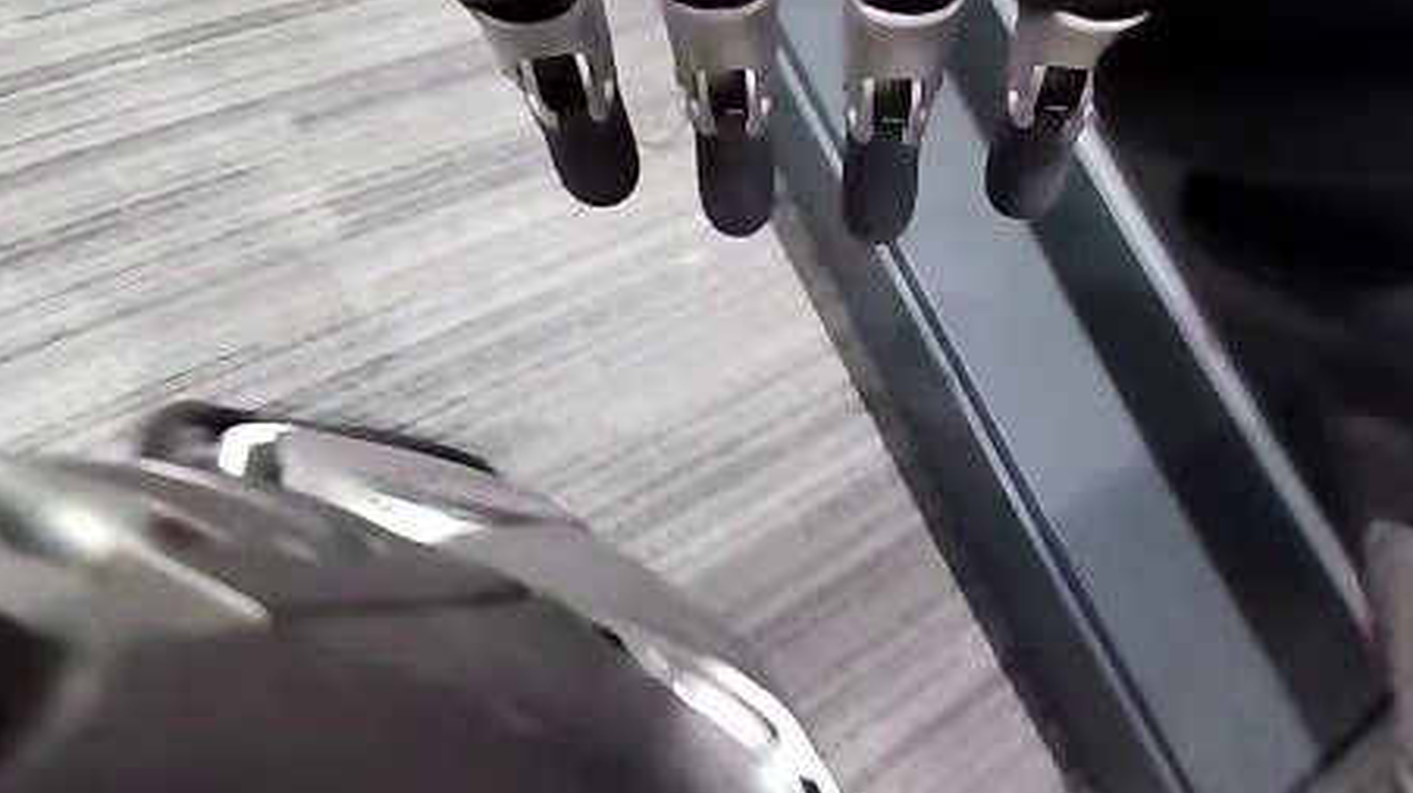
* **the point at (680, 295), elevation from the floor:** 0 cm
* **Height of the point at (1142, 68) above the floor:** 56 cm
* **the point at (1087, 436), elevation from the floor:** 6 cm
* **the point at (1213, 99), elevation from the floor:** 56 cm
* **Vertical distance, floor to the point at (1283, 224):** 56 cm
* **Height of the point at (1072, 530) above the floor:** 6 cm
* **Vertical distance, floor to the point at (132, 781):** 45 cm
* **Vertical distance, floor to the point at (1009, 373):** 6 cm
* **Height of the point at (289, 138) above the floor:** 0 cm
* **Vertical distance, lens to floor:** 61 cm
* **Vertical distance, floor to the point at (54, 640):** 43 cm
